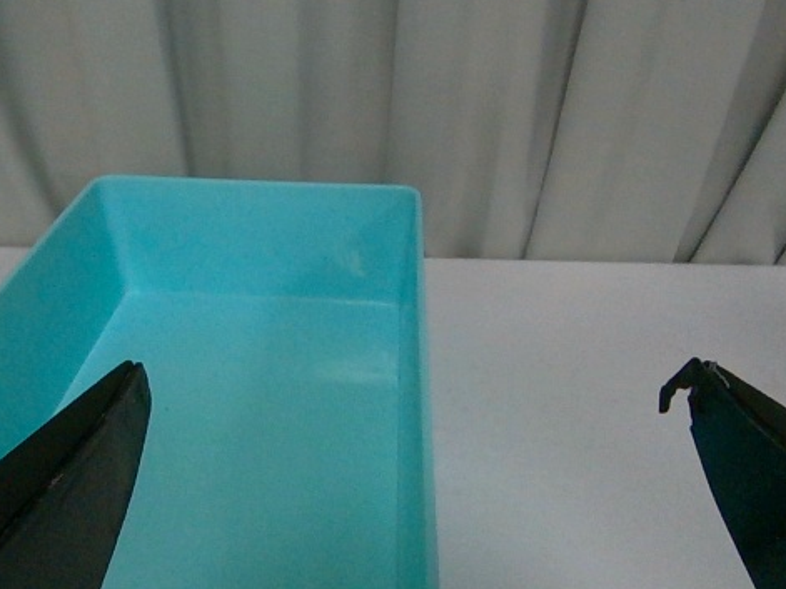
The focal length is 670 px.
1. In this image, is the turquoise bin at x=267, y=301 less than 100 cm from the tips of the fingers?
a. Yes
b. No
a.
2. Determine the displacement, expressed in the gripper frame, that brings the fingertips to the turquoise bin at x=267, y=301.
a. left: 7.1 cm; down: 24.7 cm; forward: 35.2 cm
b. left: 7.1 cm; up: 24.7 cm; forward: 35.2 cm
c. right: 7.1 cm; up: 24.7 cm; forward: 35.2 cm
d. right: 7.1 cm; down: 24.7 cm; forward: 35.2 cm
a.
